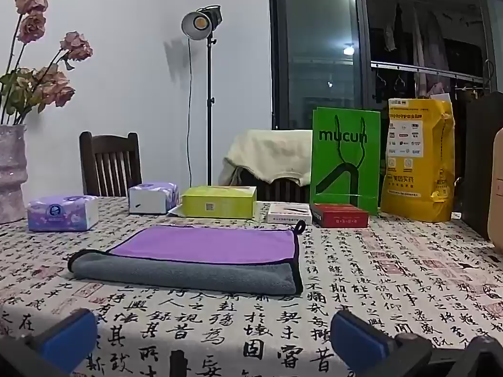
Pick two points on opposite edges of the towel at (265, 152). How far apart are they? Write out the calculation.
True size ≈ 25.6 cm
Endpoints: (265, 130), (265, 181)
Size in pixels = 181 − 130 = 51 px
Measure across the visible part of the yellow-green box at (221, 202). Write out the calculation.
True size ≈ 16.9 cm
Endpoints: (181, 201), (255, 203)
Size in pixels = √((255 − 181)² + (203 − 201)²) = 74 px
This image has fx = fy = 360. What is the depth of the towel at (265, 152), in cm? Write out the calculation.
Depth = focal length × true size ÷ size in pixels = 360 × 25.6 ÷ 51 = 180.7 cm
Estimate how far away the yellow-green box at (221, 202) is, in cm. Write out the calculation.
Depth = focal length × true size ÷ size in pixels = 360 × 16.9 ÷ 74 = 82.2 cm
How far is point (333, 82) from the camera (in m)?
2.208
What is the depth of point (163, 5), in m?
1.817
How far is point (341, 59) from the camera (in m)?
2.143
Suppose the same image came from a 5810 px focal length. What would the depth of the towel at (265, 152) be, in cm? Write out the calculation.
Depth = focal length × true size ÷ size in pixels = 5810 × 25.6 ÷ 51 = 2916.4 cm
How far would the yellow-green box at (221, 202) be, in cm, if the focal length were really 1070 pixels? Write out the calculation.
Depth = focal length × true size ÷ size in pixels = 1070 × 16.9 ÷ 74 = 244.4 cm
